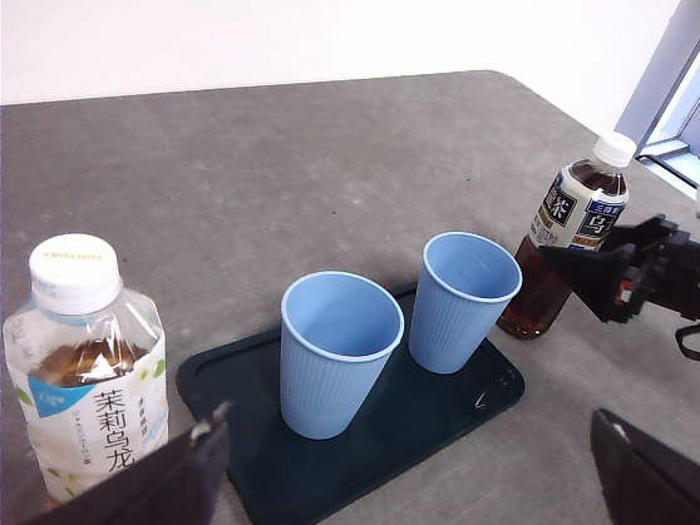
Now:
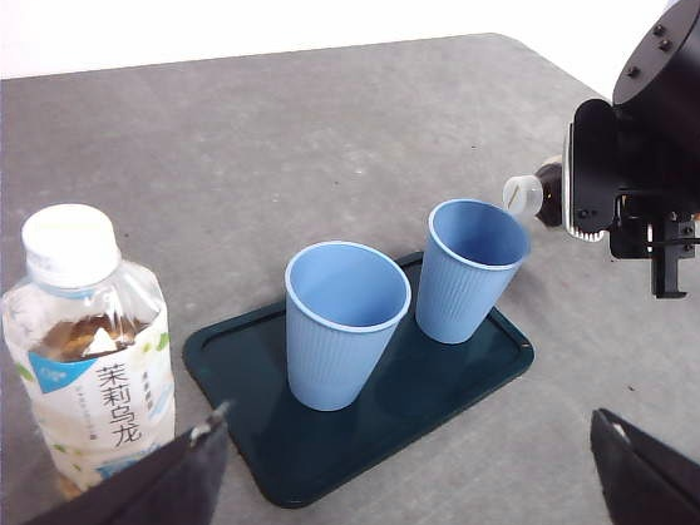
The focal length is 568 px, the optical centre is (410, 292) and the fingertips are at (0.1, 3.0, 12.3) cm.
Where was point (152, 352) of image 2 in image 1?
[149, 378]
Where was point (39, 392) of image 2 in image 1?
[36, 416]
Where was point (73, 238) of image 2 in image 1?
[79, 267]
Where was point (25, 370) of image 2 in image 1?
[24, 393]
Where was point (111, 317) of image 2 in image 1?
[110, 344]
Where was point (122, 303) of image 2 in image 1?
[122, 331]
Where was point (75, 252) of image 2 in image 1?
[80, 281]
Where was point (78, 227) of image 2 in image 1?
[84, 257]
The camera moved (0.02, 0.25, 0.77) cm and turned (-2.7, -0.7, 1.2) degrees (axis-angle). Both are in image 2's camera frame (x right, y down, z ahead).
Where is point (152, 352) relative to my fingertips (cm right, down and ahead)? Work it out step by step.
In image 1: (149, 378)
Lens distortion: small
Corrected for the turn = (149, 378) rotated by (2.7, 0.7, -1.2) degrees = (160, 356)
Disparity in x = 160 - 152 = 8 px, too small to triangulate
Estimated depth: about 25.1 cm
Right of the camera = (x - centre x) * depth / focal length = (152 - 410) * 25.1 / 568 = -11.4 cm
Down from the camera = (y - centre y) * depth / focal length = (352 - 292) * 25.1 / 568 = 2.7 cm
Offset = (right, down, depth) - fingertips = (-11.4, 2.7, 25.1) - (0.1, 3.0, 12.3) = (-11.5, -0.3, 12.8) cm
Between the fingers? no
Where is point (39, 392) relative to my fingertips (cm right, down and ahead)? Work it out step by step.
In image 1: (36, 416)
Lens distortion: small, but there's too little parallax to triangulate reliably
Estimated depth: about 24.0 cm
Right of the camera = (x - centre x) * depth / focal length = (39 - 410) * 24.0 / 568 = -15.7 cm
Down from the camera = (y - centre y) * depth / focal length = (392 - 292) * 24.0 / 568 = 4.2 cm
Offset = (right, down, depth) - fingertips = (-15.7, 4.2, 24.0) - (0.1, 3.0, 12.3) = (-15.8, 1.2, 11.7) cm
Between the fingers? no
